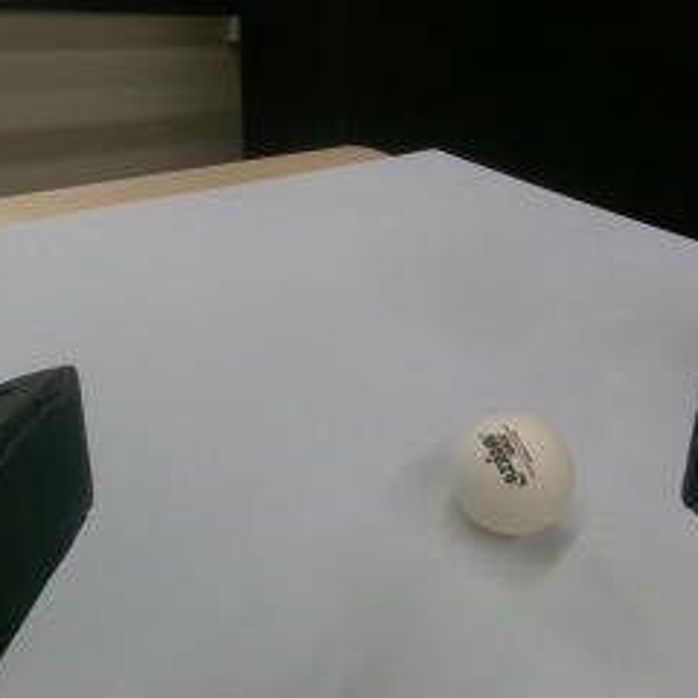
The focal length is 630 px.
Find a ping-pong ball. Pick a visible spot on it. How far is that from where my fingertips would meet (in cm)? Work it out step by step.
Where the fingertips would meet: pixel (376, 391), depth ≈ 11.4 cm
Ping-pong ball: pixel (513, 475), depth ≈ 19.0 cm
Forward = object depth - fingertip depth = 19.0 - 11.4 = 7.6 cm
Right of the fingertips ≈ 4.8 cm
Down from the fingertips ≈ 3.1 cm
Total distance = √(forward² + right² + down²) = √(7.6² + 4.8² + 3.1²) = 9.5 cm
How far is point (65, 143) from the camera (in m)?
1.465
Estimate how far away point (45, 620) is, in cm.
17.2
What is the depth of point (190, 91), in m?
1.616
